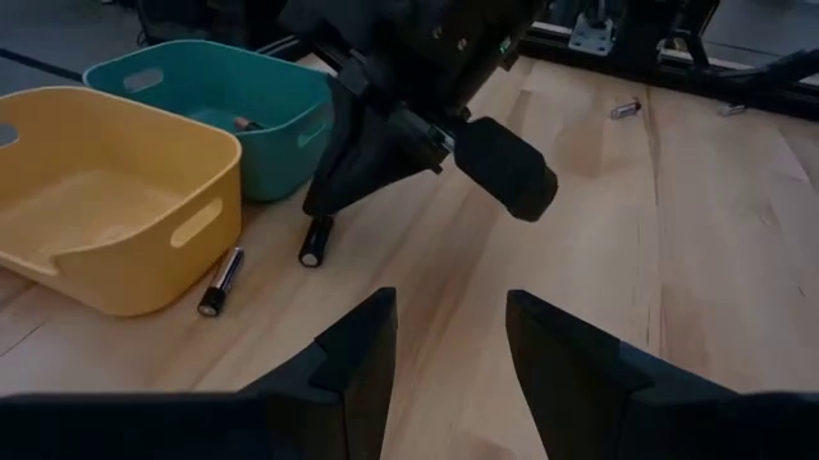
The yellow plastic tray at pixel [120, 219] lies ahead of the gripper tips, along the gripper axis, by 147 millimeters.
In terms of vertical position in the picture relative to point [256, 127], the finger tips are further down.
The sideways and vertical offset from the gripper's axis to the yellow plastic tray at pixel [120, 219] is 193 millimeters left and 24 millimeters down.
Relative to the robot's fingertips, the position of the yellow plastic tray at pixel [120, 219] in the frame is higher.
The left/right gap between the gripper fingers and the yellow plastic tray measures 193 millimeters left.
